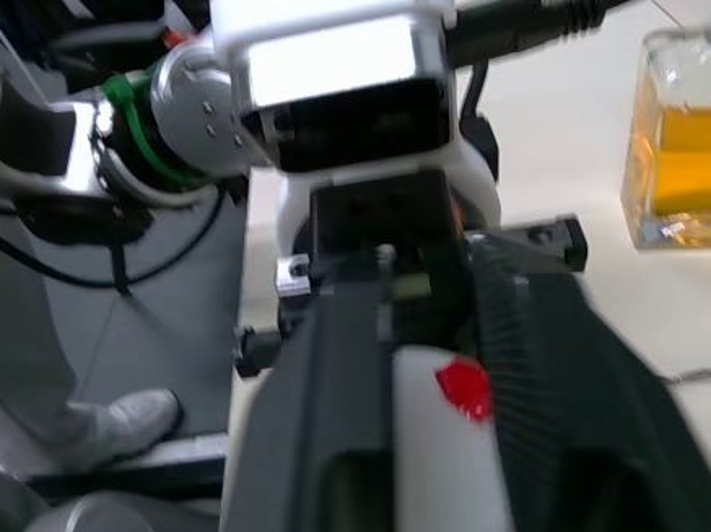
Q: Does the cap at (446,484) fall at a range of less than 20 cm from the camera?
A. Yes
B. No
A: A
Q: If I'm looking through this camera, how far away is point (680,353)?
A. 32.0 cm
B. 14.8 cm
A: A
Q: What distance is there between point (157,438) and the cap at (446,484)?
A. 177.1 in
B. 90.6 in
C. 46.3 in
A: C
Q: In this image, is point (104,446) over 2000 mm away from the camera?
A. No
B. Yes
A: A
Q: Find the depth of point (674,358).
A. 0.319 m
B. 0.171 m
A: A
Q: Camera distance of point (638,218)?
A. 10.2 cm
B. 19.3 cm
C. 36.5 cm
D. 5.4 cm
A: C
